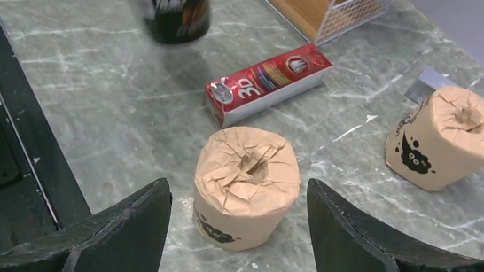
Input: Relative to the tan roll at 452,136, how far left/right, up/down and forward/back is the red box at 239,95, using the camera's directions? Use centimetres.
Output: Left 25.5 centimetres, up 5.9 centimetres, forward 7.3 centimetres
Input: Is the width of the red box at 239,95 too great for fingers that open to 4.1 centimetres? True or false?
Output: True
